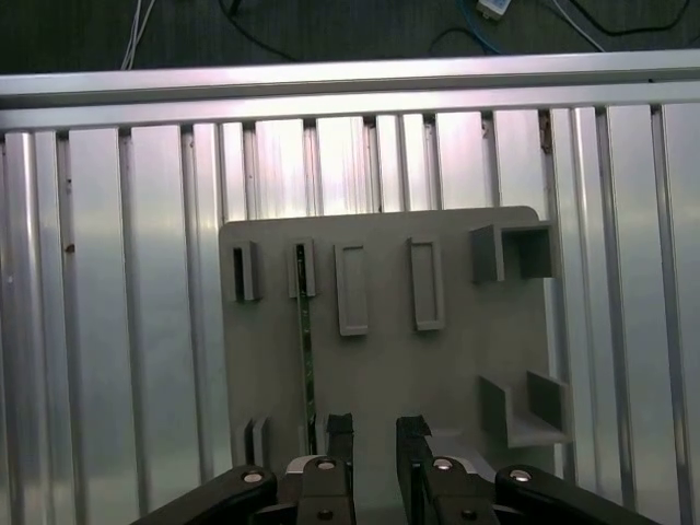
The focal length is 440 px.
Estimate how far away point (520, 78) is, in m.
0.291
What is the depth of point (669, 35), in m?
1.168
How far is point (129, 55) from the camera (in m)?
1.111
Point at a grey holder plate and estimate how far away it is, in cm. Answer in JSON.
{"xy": [427, 330], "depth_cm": 27.5}
